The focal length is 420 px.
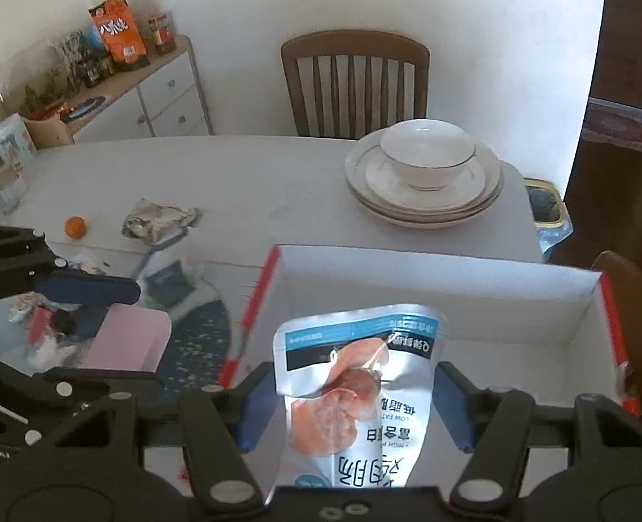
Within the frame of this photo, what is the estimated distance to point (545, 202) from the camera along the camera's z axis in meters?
1.203

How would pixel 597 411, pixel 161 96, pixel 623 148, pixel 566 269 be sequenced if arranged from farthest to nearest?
pixel 623 148
pixel 161 96
pixel 566 269
pixel 597 411

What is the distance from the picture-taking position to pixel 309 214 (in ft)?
1.792

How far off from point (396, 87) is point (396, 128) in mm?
724

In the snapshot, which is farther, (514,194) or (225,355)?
(514,194)

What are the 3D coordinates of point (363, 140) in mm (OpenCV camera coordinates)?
(57, -165, 561)

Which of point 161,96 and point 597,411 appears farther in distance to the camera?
point 161,96

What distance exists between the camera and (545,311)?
326 mm

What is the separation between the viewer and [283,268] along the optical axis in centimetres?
36.0

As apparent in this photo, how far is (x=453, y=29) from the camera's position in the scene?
101.1cm

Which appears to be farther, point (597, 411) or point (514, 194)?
point (514, 194)

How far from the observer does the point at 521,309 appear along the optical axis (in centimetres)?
33.4

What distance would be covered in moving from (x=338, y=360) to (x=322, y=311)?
0.846ft

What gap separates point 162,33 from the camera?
1.175 metres

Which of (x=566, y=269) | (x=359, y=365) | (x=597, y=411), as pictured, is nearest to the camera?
(x=597, y=411)

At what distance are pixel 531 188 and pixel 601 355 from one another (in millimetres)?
1133

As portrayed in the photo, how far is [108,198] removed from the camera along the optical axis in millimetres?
659

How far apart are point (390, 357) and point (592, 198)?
196.0 centimetres

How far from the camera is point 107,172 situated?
2.392ft

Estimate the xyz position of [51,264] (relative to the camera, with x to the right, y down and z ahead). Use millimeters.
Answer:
(-138, 1, 182)

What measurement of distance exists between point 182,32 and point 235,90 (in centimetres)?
29.2

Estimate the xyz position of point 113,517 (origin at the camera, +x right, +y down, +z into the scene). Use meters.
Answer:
(-0.030, 0.035, 0.045)

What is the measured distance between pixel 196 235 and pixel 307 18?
895mm
